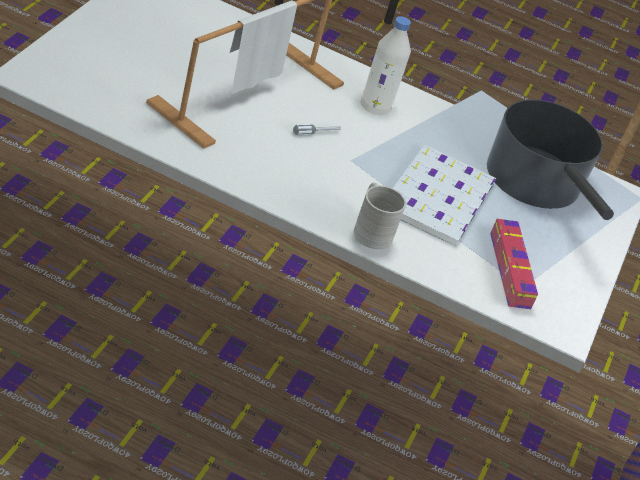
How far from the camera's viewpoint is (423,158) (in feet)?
7.98

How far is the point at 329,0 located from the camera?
98.06 inches

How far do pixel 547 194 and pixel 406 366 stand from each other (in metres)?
0.81

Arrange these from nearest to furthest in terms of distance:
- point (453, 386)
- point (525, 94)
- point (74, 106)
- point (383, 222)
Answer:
point (383, 222), point (74, 106), point (453, 386), point (525, 94)

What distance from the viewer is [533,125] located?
2.54 metres

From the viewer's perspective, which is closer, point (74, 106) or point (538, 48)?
point (74, 106)

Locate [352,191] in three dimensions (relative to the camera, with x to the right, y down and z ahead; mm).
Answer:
(60, -90, 2330)

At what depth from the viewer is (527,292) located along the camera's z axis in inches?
85.46

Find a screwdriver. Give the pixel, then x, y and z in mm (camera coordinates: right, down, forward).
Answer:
(311, 129), at (-16, -212, 2418)

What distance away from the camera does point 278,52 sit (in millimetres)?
2444

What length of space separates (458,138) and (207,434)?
858 mm

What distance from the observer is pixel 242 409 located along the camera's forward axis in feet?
9.35

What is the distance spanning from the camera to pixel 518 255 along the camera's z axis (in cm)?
224.0

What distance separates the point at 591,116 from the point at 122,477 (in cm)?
217.6

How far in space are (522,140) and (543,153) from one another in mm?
51

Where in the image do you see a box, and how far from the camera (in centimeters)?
(513,264), 221.8 centimeters

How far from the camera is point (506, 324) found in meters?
2.16

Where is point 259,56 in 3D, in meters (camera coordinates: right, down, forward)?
(-0.115, -0.350, 2.400)

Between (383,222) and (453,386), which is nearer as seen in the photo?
(383,222)
